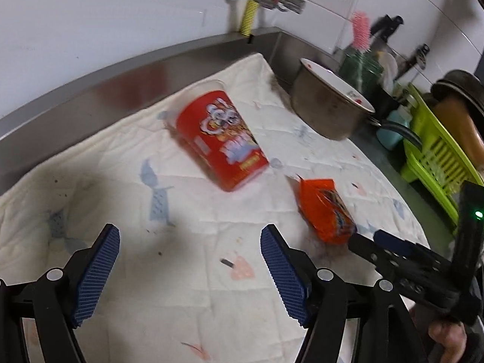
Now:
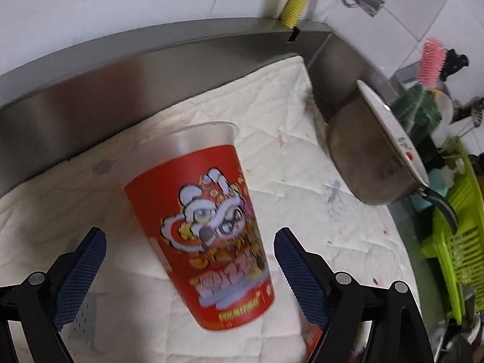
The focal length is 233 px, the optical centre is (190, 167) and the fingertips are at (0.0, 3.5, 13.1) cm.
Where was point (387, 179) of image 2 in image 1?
[335, 113]
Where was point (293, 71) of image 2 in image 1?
[256, 63]
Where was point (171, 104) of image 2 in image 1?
[186, 85]
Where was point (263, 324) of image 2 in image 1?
[273, 201]
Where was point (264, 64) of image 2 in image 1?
[236, 61]
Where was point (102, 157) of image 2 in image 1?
[157, 110]
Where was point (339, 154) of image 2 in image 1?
[300, 110]
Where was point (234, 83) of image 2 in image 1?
[219, 73]
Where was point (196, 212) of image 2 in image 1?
[216, 115]
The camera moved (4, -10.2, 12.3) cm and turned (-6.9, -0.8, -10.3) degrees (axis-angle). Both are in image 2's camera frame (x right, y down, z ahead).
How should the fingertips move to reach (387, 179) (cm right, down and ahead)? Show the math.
In image 1: (335, 113)
Lens distortion: too large to triangulate
Depth ≈ 21.4 cm
Right of the camera ≈ 24.9 cm
Down from the camera ≈ 1.6 cm
Offset = (right, down, depth) − fingertips = (24.9, 1.6, 21.4) − (0.0, 3.5, 13.1) = (24.9, -1.9, 8.3) cm
Between the fingers? no
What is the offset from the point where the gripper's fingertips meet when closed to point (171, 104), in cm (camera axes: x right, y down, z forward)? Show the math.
In image 1: (186, 85)
Lens distortion: too large to triangulate
Depth ≈ 16.8 cm
Right of the camera ≈ -1.4 cm
Down from the camera ≈ -4.7 cm
Offset = (right, down, depth) − fingertips = (-1.4, -4.7, 16.8) − (0.0, 3.5, 13.1) = (-1.4, -8.2, 3.7) cm
Between the fingers? no
